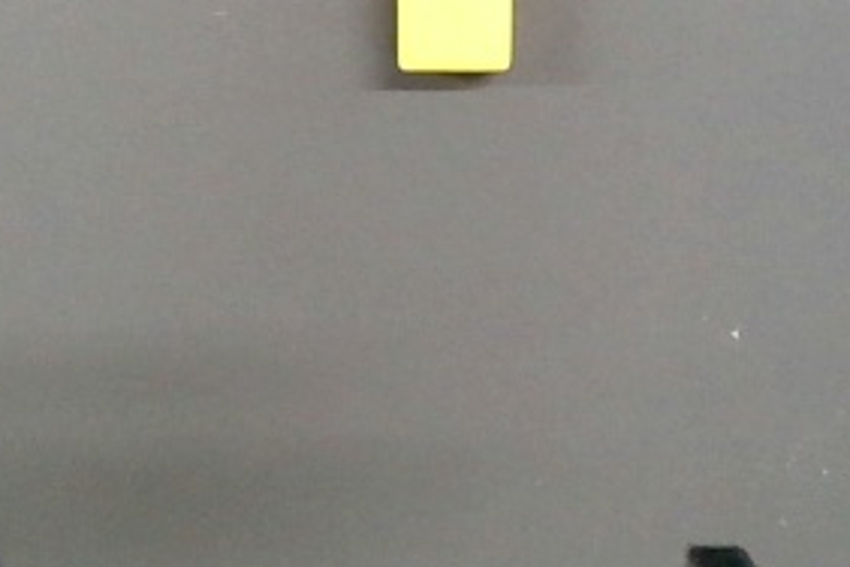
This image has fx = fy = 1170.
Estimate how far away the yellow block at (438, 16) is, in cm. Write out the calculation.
Actual span ≈ 4.9 cm
Edge pixels: (399, 16), (510, 16)
Span in the image = 510 - 399 = 111 px
Distance from the camera = focal length × actual span / span in the image = 1170 × 4.9 / 111 = 51.6 cm
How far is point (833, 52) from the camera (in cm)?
55.9
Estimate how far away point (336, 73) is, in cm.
57.1
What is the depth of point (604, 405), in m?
0.589
